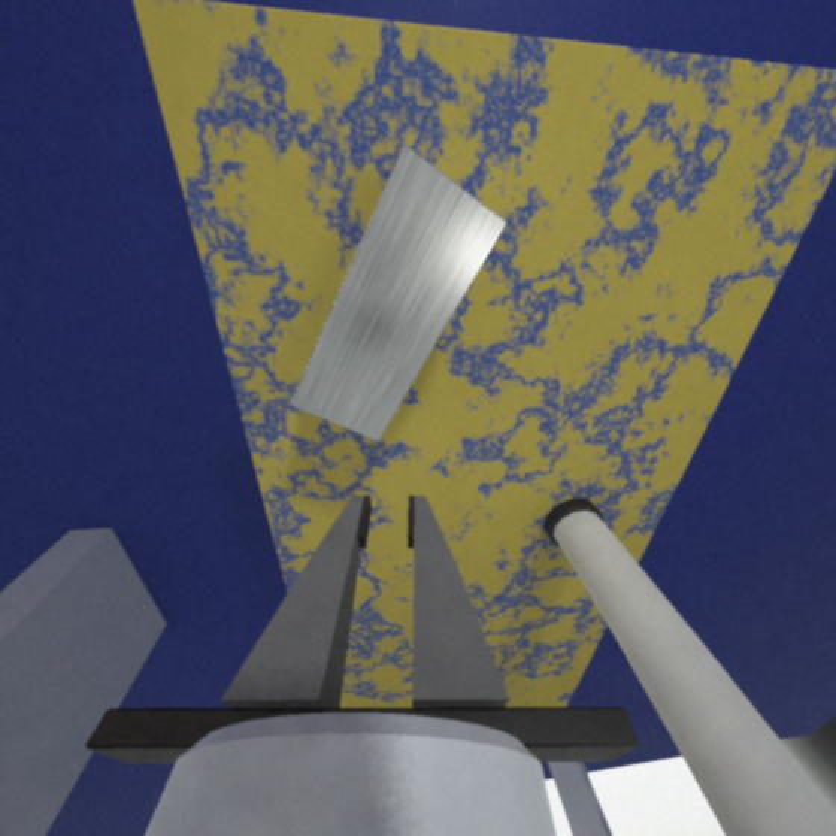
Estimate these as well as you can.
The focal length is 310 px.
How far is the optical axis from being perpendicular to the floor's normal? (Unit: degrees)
approximately 62°
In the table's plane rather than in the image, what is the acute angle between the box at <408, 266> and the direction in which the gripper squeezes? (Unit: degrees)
approximately 60°
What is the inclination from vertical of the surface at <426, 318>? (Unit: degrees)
approximately 90°
